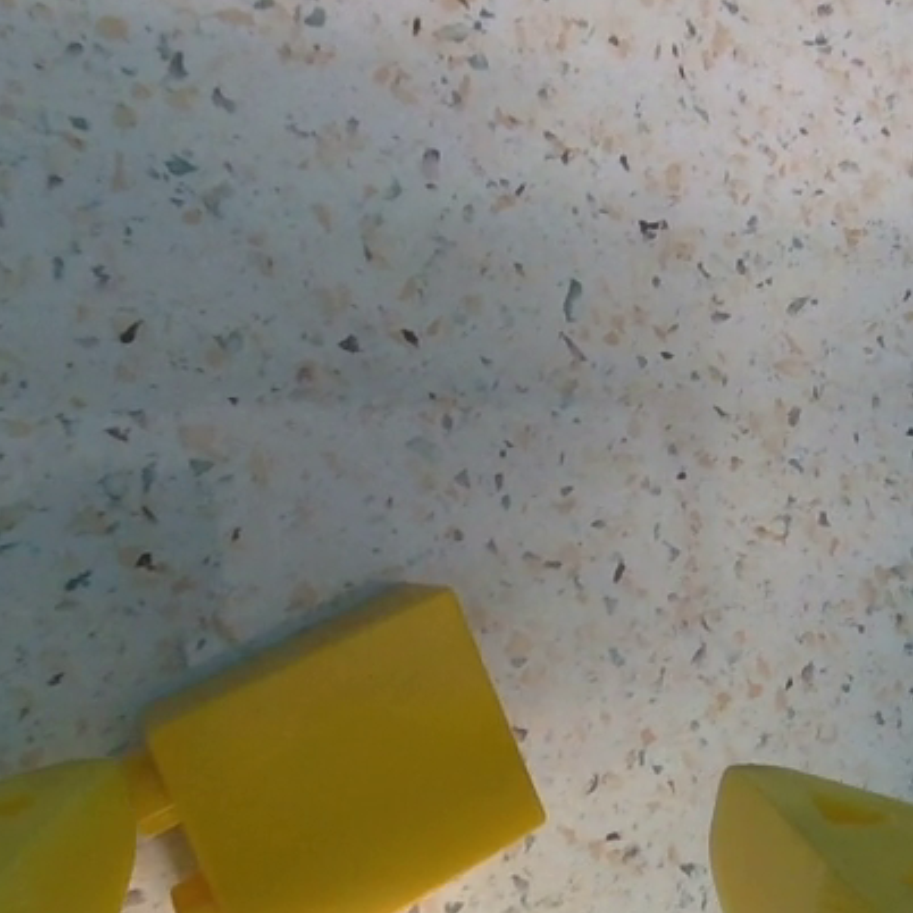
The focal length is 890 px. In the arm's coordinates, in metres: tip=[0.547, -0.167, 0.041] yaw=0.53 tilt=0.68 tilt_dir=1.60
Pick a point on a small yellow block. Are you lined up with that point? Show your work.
Small yellow block: at (341, 766)
Spot straight below the gripper: (395, 790)
Offset right in the picture ≈ -0.007 m
Offset up in the picture ≈ 0.003 m
Picture right, in the arm's axes = (cos(yaw), sin(yaw)) = (cos(0.53), sin(0.53)) = (0.863, 0.506)
Picture up, in the arm's axes = (-sin(yaw), cos(yaw)) = (-0.506, 0.863)
Move = offset right × picture right + offset up × picture up = -0.007 × (0.863, 0.506) + 0.003 × (-0.506, 0.863) = (-0.008, -0.001) m
New position = tip + move = (0.547, -0.167) + (-0.008, -0.001) = (0.539, -0.168) m
Length of the move = √((-0.008)² + (-0.001)²) = 0.008 m
Lined up (within 0.02 m)? 0.008 < 0.02, so yes
